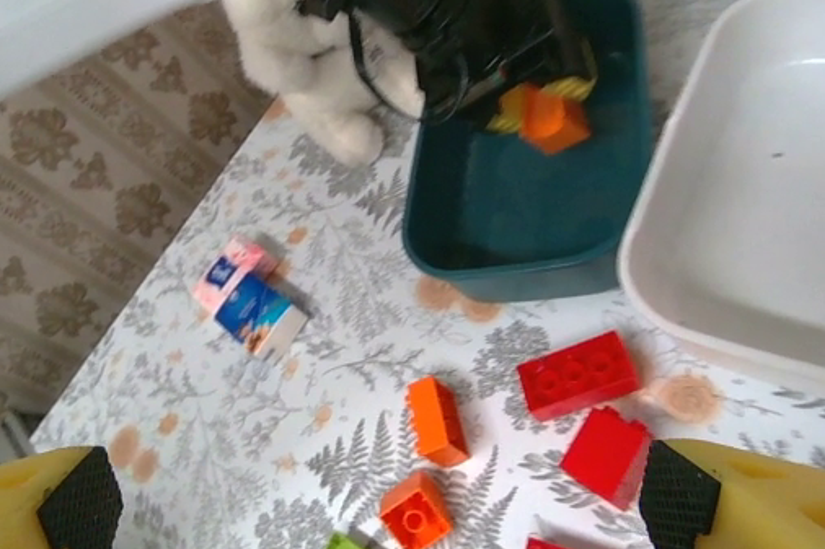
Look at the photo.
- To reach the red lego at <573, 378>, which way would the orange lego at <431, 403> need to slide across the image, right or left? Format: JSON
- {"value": "right"}
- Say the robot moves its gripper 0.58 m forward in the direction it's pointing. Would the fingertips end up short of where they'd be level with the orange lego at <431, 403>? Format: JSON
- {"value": false}
